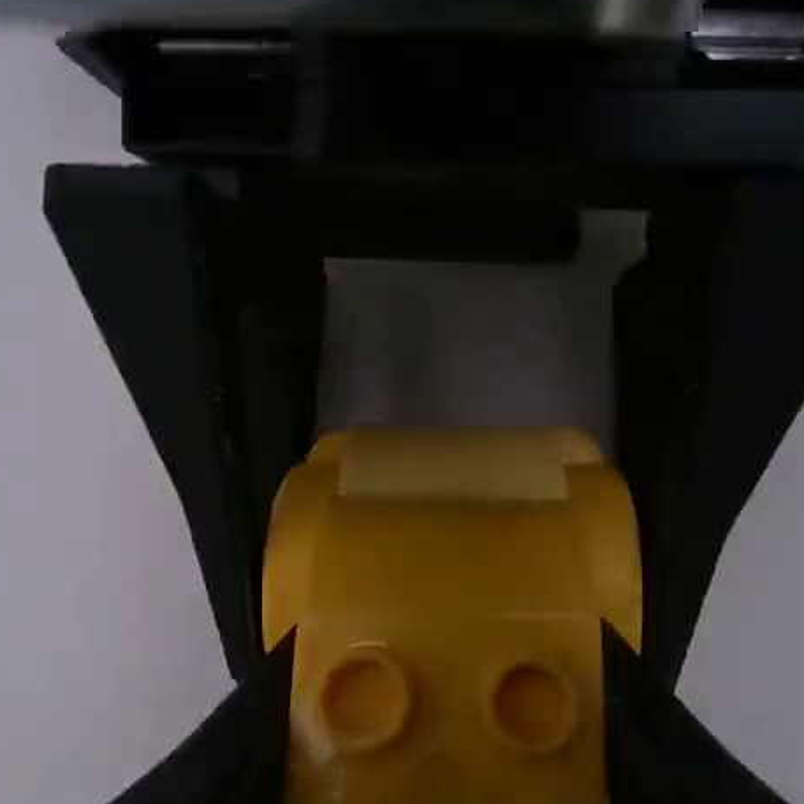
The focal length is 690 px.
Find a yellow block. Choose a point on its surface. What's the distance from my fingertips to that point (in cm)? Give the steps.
Where the fingertips would meet: at (449, 653), depth ~ 9.5 cm
Yellow block: at (449, 565), depth ~ 7.9 cm
Forward = object depth - fingertip depth = 7.9 - 9.5 = -1.6 cm
Right of the fingertips ~ 0.0 cm
Down from the fingertips ~ -1.6 cm
Straight-line distance = sqrt(forward**2 + right**2 + down**2) = sqrt((-1.6)**2 + 0.0**2 + (-1.6)**2) = 2.3 cm
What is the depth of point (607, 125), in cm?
7.5
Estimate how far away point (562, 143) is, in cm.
7.6
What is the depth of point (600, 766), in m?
0.069
